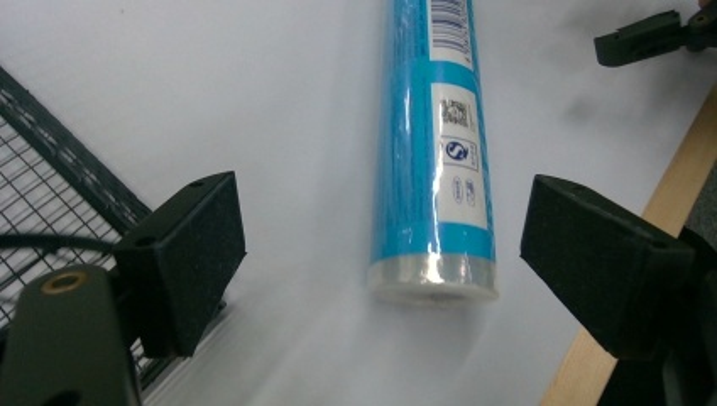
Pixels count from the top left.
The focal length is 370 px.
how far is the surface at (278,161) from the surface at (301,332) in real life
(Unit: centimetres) Approximately 10.2 centimeters.
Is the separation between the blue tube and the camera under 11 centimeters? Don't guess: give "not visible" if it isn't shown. No.
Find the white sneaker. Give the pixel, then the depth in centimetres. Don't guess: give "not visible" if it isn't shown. not visible
